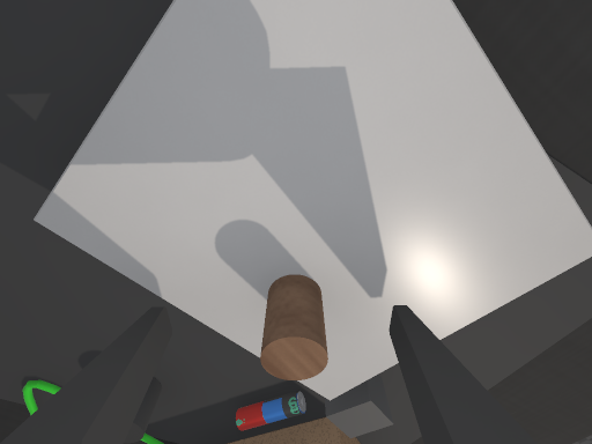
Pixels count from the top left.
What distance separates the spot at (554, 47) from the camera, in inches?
4.4 inches
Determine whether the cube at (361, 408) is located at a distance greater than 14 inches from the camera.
No
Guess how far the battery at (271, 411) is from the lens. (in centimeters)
20.8 centimeters
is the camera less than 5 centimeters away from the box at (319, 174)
No
